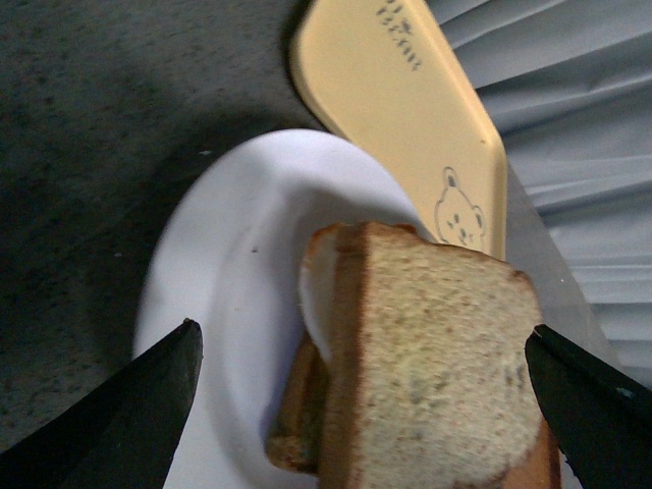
The plate at (229, 265) is located 7.8 centimeters from the end effector's fingertips.
